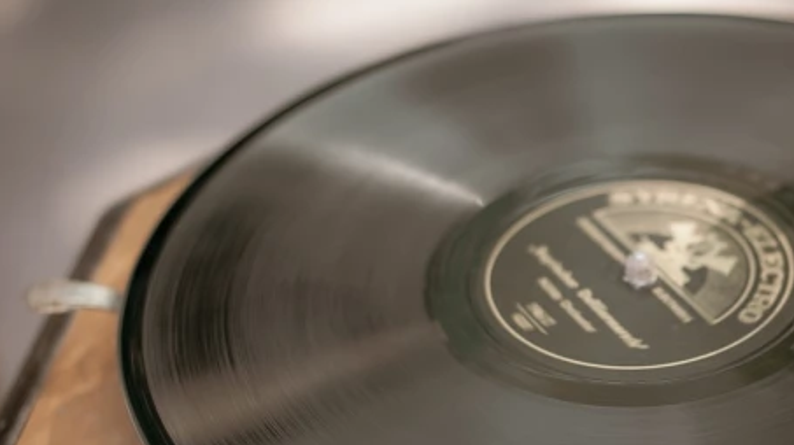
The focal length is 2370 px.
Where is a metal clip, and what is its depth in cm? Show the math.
Location: (72, 296)
Edge pixels: (27, 296), (121, 296)
Span in the image = 121 - 27 = 94 px
Real span ≈ 2.3 cm
Depth = focal length · real span / span in the image = 2370 · 2.3 / 94 = 58.0 cm
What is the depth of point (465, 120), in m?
0.616
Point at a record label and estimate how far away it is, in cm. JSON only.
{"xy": [647, 277], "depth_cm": 56.8}
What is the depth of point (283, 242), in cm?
57.5
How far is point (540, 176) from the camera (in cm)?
60.1
